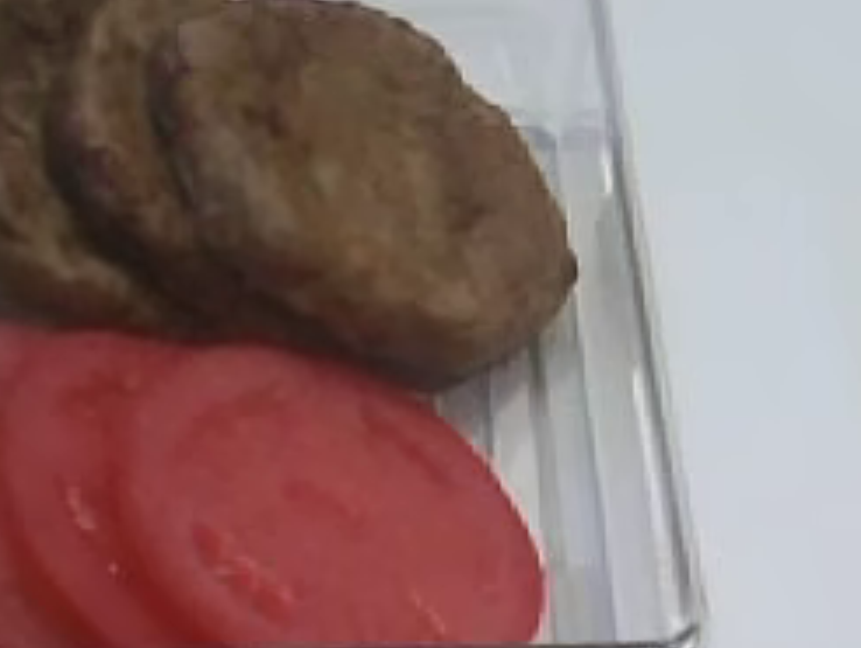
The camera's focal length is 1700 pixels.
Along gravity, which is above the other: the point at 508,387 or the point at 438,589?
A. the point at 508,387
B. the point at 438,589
B. the point at 438,589

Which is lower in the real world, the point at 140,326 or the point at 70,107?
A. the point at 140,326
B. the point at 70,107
A. the point at 140,326

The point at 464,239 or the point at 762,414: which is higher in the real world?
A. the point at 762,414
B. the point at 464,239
B. the point at 464,239

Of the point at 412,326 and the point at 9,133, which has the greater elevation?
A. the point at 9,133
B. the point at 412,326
A. the point at 9,133

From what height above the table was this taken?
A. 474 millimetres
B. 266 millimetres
B. 266 millimetres

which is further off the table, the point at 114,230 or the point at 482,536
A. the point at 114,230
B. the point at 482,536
A. the point at 114,230

